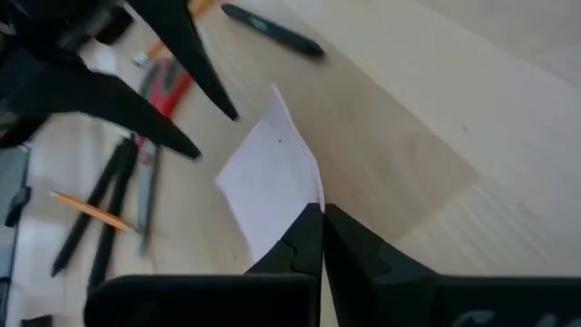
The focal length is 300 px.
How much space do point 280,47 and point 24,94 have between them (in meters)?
0.15

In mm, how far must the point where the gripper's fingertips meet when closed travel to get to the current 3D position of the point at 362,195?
38

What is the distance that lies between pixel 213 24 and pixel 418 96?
8.38 inches

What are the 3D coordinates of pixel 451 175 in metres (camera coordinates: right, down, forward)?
(0.066, 0.004, 0.121)

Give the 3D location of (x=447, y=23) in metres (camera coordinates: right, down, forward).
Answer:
(0.077, -0.071, 0.145)

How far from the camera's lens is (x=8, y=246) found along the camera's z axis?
1.227 ft

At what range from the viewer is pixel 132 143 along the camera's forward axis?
27.2cm

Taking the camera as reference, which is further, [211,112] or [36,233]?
[36,233]

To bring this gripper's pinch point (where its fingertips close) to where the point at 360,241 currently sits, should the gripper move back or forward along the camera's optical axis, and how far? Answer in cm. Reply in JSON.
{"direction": "back", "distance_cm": 3.5}

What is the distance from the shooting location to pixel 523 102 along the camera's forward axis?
116 millimetres

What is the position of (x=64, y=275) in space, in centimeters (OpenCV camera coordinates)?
(-21.1, 10.3, 27.1)

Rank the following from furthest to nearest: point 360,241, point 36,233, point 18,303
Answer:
point 36,233 > point 18,303 > point 360,241

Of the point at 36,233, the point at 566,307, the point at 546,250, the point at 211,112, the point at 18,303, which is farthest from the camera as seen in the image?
the point at 36,233

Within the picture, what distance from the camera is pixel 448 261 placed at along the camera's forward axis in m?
0.11

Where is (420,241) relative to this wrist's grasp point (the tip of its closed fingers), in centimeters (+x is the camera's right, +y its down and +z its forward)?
(4.2, 1.3, 1.0)

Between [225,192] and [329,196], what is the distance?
0.07 metres

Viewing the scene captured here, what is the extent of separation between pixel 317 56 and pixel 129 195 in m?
0.20

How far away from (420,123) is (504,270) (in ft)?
0.22

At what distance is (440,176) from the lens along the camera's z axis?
0.405 feet

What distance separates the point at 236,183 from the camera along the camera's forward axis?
0.610ft

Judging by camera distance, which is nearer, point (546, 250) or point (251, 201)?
point (546, 250)

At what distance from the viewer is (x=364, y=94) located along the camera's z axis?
6.22 inches

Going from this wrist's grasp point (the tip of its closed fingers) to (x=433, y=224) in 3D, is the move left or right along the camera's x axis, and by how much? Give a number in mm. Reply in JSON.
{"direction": "right", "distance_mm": 47}

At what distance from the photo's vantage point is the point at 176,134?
0.511 ft

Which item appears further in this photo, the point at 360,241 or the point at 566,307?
the point at 360,241

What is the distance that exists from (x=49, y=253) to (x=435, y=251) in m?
0.37

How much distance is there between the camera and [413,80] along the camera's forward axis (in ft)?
0.48
